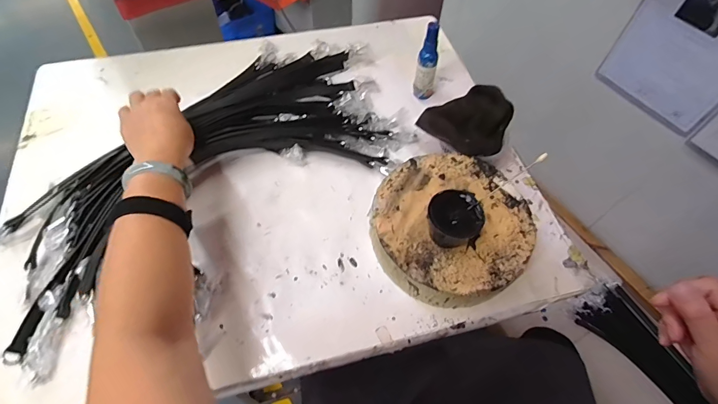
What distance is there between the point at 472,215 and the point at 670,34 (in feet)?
1.905

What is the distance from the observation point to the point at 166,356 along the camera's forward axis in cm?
25.6

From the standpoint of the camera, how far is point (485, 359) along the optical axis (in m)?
0.635

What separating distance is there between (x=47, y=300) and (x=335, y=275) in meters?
0.331

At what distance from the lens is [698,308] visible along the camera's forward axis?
301 millimetres

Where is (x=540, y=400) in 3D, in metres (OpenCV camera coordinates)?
(0.281, 0.309, 0.593)

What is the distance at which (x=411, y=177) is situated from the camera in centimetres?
50.9

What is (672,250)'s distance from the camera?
0.869 metres

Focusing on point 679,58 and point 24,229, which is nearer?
point 24,229

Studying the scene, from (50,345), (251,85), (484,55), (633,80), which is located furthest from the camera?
(484,55)

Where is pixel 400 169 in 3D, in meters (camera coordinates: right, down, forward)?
(0.057, -0.044, 0.516)

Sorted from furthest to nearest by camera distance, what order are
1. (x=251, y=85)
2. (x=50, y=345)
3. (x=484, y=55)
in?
(x=484, y=55) → (x=251, y=85) → (x=50, y=345)

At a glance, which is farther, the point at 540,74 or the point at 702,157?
the point at 540,74

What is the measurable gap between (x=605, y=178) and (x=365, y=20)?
102.6cm

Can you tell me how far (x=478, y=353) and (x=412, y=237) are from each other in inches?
12.26

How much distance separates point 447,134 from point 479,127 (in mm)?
53

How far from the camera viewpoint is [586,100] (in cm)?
87.6

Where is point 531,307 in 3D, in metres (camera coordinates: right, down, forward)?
(0.215, 0.132, 0.475)

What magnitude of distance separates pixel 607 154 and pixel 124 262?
3.264 feet

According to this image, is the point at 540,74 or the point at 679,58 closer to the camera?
the point at 679,58

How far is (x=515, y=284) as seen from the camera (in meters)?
0.486

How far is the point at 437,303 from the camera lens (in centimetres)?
46.1

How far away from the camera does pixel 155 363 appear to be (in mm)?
249
